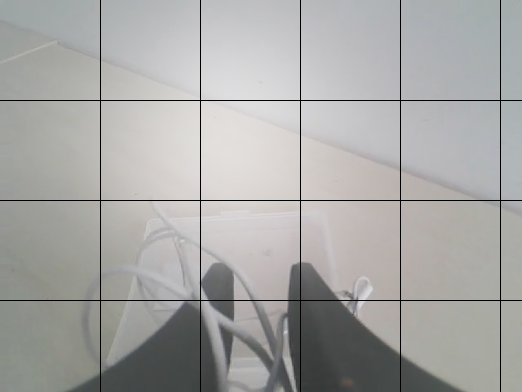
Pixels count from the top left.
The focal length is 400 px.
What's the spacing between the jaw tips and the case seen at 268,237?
About 12.9 cm.
